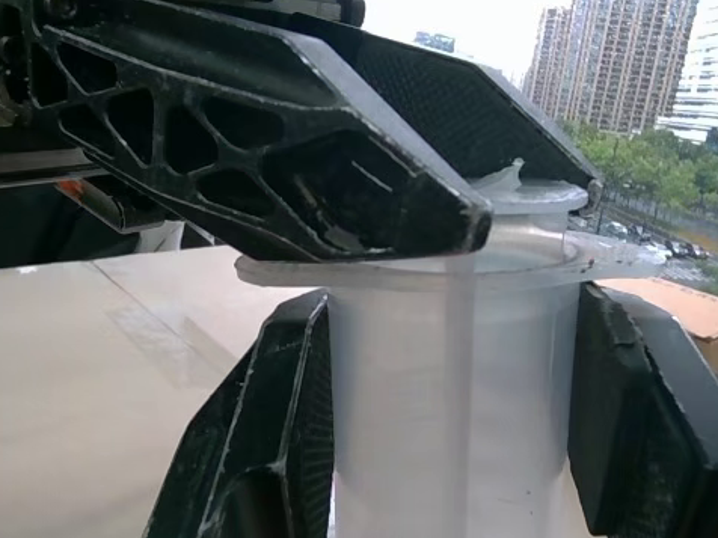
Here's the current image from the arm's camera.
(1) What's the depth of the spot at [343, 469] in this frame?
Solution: 9 centimetres
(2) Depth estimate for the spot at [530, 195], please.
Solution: 8 centimetres
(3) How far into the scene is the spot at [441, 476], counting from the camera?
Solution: 9 centimetres
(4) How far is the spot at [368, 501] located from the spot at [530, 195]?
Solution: 5 centimetres
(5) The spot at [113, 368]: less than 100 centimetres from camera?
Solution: yes
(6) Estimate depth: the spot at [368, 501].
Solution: 9 centimetres
